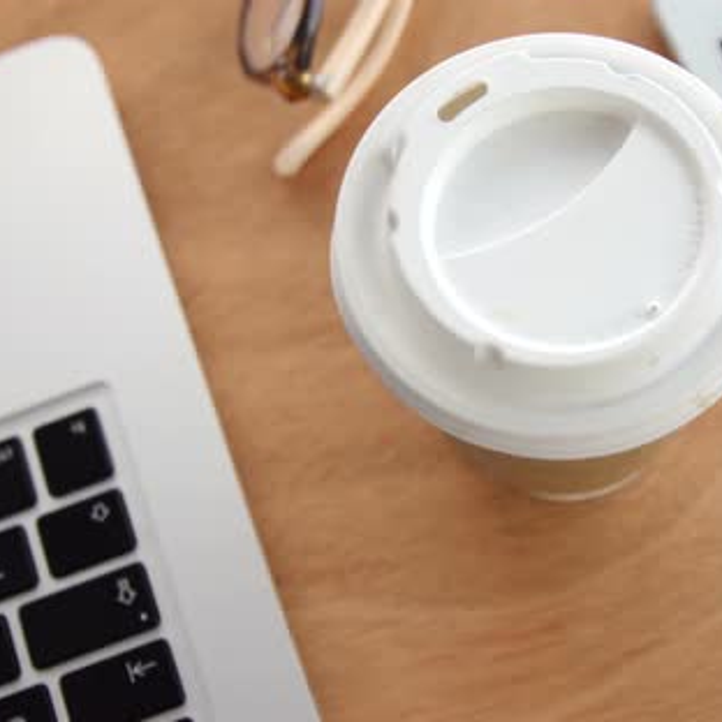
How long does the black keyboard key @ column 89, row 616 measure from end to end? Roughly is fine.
0.03 metres

